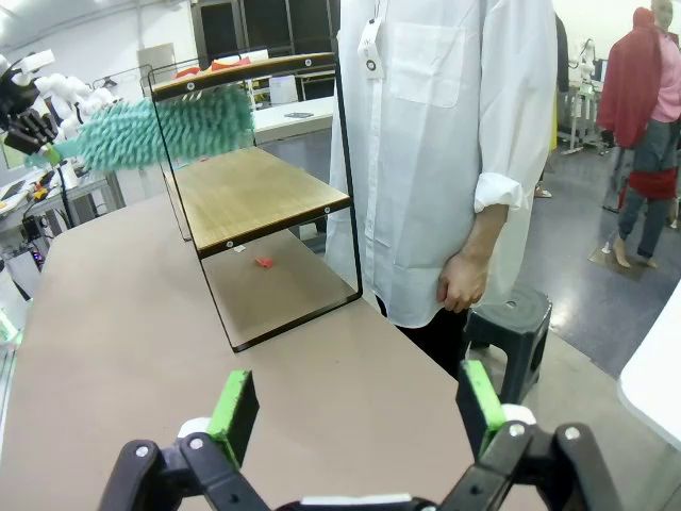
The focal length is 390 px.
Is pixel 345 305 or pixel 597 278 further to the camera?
pixel 597 278

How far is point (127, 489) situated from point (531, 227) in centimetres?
260.4

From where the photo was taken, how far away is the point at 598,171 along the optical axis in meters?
3.079

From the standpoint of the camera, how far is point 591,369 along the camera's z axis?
1283 millimetres

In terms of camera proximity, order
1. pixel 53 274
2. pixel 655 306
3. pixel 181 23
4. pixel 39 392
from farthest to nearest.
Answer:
pixel 181 23
pixel 655 306
pixel 53 274
pixel 39 392

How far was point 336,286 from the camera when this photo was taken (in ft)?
1.980

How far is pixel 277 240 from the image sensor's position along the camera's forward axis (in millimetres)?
756

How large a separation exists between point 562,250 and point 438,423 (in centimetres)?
207.9

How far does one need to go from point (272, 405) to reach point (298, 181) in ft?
1.044

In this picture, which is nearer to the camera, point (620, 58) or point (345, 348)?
point (345, 348)

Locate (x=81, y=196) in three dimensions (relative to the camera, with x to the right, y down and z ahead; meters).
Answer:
(-1.563, -0.423, 1.905)

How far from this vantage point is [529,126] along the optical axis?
0.504m

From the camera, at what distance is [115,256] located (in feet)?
2.552

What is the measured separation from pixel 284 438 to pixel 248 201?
1.023 ft

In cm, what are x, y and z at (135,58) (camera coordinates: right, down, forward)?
(-328.2, -333.1, 484.8)

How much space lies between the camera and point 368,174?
70.6cm

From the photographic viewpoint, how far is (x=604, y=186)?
2.769 m

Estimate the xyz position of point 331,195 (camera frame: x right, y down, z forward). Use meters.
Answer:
(-0.013, -0.094, 0.499)

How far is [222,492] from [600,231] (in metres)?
2.742

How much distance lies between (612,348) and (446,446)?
1.478m

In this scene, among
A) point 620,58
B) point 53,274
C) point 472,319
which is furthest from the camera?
point 620,58

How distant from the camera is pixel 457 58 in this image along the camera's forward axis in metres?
0.491

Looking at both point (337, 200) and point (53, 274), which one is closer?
point (337, 200)
